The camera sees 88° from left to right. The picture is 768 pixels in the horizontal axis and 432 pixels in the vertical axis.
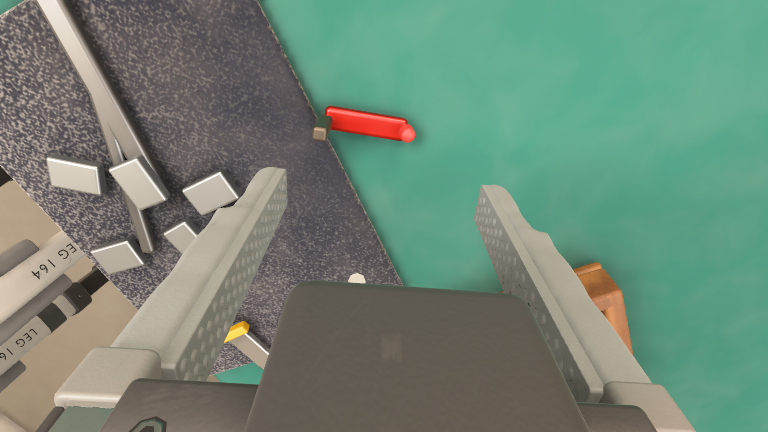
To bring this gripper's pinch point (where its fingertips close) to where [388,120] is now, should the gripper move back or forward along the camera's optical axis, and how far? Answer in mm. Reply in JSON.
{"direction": "forward", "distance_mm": 66}

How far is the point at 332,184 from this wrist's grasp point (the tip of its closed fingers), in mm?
93

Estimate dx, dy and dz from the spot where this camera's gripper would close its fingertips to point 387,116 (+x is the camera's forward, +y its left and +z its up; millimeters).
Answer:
(67, -2, 50)

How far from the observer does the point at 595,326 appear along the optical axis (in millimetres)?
94

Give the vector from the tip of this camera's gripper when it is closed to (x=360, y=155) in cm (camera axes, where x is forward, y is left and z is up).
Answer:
(8.5, 1.5, 2.9)

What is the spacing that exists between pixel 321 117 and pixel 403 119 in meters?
0.049

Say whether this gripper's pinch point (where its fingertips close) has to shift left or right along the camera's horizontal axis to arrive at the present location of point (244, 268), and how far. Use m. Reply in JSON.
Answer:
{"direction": "left", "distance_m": 0.040}

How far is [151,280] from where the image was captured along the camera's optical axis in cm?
29.3

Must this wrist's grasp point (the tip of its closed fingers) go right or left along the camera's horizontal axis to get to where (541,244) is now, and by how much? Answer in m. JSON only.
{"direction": "right", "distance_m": 0.050}

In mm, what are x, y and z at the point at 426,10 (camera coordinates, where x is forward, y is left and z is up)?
(213, -23, 111)

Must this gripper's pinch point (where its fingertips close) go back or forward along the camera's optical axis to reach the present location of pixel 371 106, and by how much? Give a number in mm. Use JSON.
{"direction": "forward", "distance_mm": 70}

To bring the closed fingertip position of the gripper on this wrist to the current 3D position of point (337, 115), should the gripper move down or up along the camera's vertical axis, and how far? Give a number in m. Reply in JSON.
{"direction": "up", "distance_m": 0.050}

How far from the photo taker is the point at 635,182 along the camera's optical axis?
0.262 metres

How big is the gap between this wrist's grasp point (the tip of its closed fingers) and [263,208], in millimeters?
55

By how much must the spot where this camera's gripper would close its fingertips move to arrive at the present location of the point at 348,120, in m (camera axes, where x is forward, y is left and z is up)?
(0.066, 0.021, 0.047)

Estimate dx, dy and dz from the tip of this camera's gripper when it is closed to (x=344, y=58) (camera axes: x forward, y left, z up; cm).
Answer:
(5.7, 2.2, 8.0)

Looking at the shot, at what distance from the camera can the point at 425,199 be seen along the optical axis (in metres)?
0.268

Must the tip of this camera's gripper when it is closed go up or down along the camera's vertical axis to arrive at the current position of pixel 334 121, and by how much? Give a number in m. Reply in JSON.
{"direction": "up", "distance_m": 0.047}
